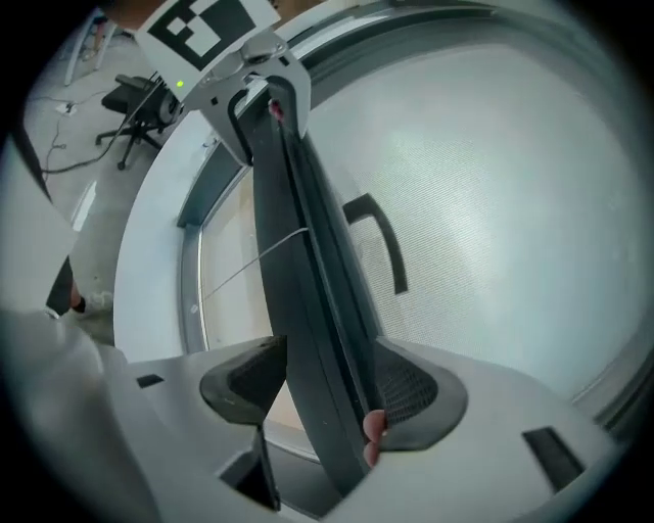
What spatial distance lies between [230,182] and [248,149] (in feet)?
1.450

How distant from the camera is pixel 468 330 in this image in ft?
0.419

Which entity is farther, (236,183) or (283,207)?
(236,183)

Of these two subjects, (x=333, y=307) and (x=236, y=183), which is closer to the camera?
(x=333, y=307)

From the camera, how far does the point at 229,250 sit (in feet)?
1.488

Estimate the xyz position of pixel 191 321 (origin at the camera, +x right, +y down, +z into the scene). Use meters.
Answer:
(-0.548, 0.234, 0.466)

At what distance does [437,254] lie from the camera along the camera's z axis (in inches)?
6.14

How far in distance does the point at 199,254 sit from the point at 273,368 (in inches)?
28.48

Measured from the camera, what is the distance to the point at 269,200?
195mm

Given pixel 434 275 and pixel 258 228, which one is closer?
pixel 434 275

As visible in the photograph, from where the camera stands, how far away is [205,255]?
1.782ft

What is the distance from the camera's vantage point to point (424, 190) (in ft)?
0.558

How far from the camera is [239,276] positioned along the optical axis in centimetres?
41.7

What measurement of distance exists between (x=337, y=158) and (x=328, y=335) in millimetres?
272

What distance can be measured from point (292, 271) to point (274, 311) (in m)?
0.055

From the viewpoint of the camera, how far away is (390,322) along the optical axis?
0.546 ft

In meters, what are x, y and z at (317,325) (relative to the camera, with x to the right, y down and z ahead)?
(-0.012, 0.058, 0.135)

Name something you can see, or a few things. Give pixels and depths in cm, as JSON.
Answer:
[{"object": "bar", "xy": [306, 265], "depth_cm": 15.1}]
